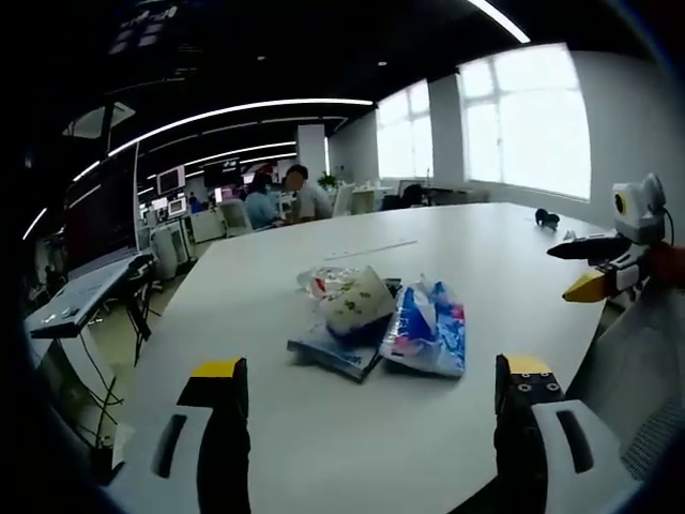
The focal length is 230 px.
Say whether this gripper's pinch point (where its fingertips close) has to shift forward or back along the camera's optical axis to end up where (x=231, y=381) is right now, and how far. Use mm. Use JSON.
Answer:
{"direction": "back", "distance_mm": 51}

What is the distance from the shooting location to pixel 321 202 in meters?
2.095

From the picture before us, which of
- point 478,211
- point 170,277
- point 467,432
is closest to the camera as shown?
point 467,432

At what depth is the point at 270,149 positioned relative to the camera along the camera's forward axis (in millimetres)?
5222

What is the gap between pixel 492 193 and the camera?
239.5 cm

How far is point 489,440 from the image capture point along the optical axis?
0.138 metres

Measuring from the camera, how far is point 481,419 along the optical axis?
0.535 feet

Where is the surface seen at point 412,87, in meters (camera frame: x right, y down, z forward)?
(0.844, -3.139, 3.062)

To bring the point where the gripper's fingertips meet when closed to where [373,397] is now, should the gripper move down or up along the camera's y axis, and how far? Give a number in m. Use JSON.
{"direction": "down", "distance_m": 0.091}

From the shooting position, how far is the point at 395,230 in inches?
33.33

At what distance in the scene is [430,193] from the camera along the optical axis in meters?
2.844

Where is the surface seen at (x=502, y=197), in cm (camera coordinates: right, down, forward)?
(165.3, -80.1, 228.6)

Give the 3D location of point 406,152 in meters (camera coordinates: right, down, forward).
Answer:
(0.757, -2.052, 3.774)

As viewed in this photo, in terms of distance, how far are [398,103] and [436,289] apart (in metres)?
4.521

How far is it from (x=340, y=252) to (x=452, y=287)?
34.6cm

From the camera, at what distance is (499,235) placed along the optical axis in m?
0.751

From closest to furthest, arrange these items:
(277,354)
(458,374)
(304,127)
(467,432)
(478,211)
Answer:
(467,432)
(458,374)
(277,354)
(478,211)
(304,127)

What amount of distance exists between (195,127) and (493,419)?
18.863 feet

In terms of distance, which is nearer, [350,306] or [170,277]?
[350,306]

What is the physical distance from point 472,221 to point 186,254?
12.579 feet

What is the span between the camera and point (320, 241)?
0.773m

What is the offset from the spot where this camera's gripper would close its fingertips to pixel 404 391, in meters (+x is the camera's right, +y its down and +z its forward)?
(0.045, 0.087, 0.091)

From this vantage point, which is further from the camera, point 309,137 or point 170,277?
point 309,137

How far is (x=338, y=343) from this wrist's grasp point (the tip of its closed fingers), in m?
0.172

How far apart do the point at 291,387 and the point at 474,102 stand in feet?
11.058

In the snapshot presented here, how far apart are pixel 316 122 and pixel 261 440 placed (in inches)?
253.25
